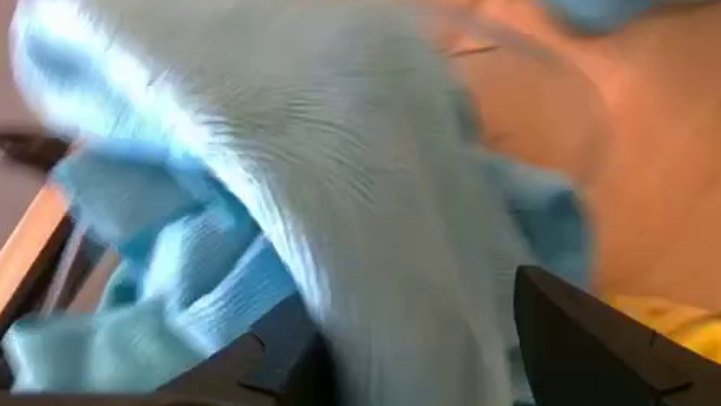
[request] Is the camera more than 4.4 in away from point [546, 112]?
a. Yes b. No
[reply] a
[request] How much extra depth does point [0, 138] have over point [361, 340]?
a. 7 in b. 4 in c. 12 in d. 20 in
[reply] a
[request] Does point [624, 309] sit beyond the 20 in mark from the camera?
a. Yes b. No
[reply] b
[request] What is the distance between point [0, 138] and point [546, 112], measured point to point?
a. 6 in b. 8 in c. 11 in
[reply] c
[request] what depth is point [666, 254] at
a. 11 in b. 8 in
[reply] a
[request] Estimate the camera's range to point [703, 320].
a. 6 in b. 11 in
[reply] b
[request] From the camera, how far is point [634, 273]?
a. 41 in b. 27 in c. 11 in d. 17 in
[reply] c
